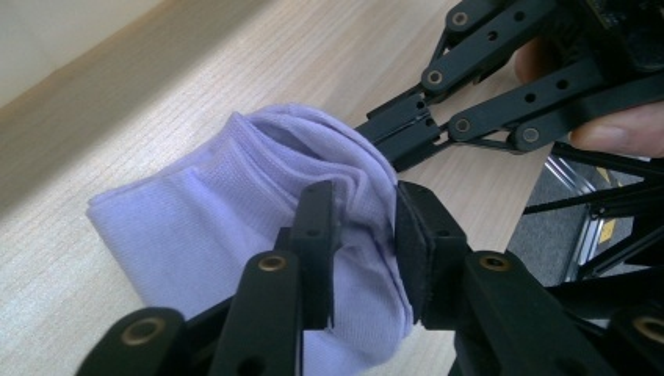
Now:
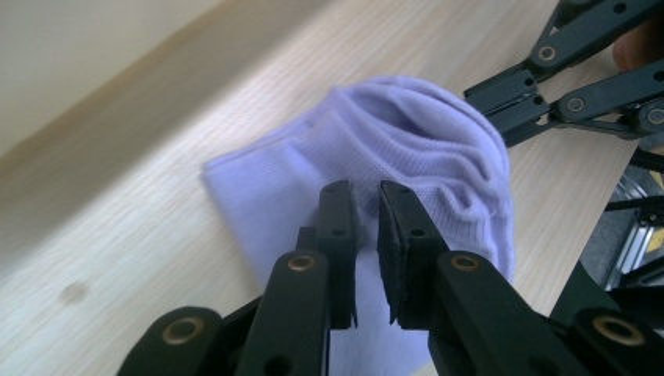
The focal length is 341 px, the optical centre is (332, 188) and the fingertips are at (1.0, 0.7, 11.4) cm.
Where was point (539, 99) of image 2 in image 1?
[430, 121]
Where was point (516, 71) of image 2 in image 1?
[410, 94]
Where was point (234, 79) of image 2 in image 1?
[131, 111]
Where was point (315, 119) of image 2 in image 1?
[217, 148]
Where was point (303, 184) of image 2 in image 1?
[204, 213]
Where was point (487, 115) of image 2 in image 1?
[385, 137]
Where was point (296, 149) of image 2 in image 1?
[197, 179]
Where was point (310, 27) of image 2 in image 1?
[215, 56]
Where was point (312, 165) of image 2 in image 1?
[214, 195]
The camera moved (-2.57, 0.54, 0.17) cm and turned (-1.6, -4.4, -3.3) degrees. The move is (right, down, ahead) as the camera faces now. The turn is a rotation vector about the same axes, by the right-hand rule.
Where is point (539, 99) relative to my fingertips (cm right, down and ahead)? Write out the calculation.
Match in image 1: (430, 121)
Lens distortion: small
With the camera's turn undone = (430, 121) rotated by (1.6, 4.4, 3.3) degrees = (464, 116)
Parallax in x = 464 - 539 = -75 px
Pixels from centre = 464 - 332 = 132 px
Depth = (focal length * move right - pixels from centre * move ahead) / parallax = (341 * (-2.57) - 132 * 0.17) / (-75) = (-876.37 - 22.44) / (-75) = -898.81 / (-75) = 12.0 cm
Right of the camera = (x - centre x) * depth / focal length = (539 - 332) * 12.0 / 341 = 7.3 cm
Down from the camera = (y - centre y) * depth / focal length = (99 - 188) * 12.0 / 341 = -3.1 cm
From the fingertips = (right, down, depth) - fingertips = (7.3, -3.1, 12.0) - (1.0, 0.7, 11.4) = (6.3, -3.8, 0.6) cm
If I closed now, would that point be between the fingertips? no
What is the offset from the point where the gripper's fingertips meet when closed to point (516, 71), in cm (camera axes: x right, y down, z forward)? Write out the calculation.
Match in image 1: (410, 94)
Lens distortion: small
With the camera's turn undone = (410, 94) rotated by (1.6, 4.4, 3.3) degrees = (445, 87)
Parallax in x = 445 - 516 = -71 px
Pixels from centre = 445 - 332 = 113 px
Depth = (focal length * move right - pixels from centre * move ahead) / parallax = (341 * (-2.57) - 113 * 0.17) / (-71) = (-876.37 - 19.21) / (-71) = -895.58 / (-71) = 12.6 cm
Right of the camera = (x - centre x) * depth / focal length = (516 - 332) * 12.6 / 341 = 6.8 cm
Down from the camera = (y - centre y) * depth / focal length = (71 - 188) * 12.6 / 341 = -4.3 cm
From the fingertips = (right, down, depth) - fingertips = (6.8, -4.3, 12.6) - (1.0, 0.7, 11.4) = (5.8, -5.0, 1.2) cm
If I closed now, would that point be between the fingertips? no
